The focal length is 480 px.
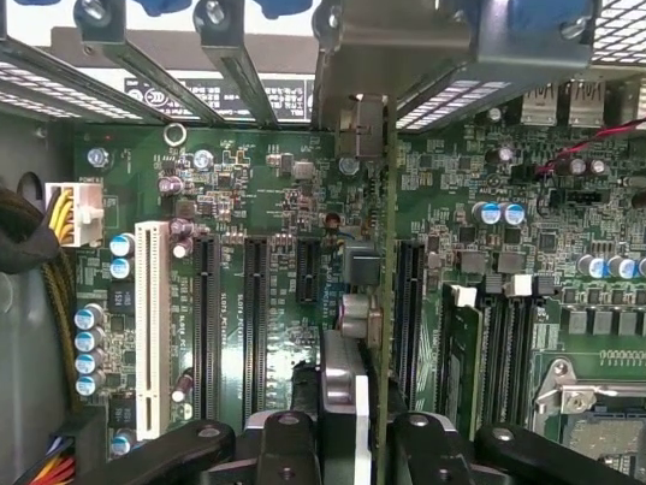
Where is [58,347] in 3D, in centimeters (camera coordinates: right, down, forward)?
(-10.7, 4.2, 18.9)

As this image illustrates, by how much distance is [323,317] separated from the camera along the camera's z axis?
0.196 m

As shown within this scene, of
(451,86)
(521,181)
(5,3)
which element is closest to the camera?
(5,3)

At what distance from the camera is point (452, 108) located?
0.131 meters

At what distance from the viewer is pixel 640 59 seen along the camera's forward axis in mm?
149

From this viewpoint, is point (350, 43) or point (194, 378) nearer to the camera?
point (350, 43)

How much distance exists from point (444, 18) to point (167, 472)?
9.4 centimetres

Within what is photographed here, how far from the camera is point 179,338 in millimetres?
193

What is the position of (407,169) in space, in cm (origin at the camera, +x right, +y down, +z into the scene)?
(3.4, -3.0, 19.1)

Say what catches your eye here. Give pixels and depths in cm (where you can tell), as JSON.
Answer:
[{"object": "gpu", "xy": [384, 301]}, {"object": "motherboard", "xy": [255, 252], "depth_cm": 18.5}]

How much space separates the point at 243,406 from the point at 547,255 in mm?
140

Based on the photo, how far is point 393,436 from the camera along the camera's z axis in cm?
10.4

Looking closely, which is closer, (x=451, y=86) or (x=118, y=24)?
(x=118, y=24)

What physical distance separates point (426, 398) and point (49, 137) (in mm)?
184

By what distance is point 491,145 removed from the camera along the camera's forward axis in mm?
190

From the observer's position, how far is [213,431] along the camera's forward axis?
98 millimetres

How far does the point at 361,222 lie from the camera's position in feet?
0.622

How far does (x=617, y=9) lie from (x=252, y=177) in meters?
0.128
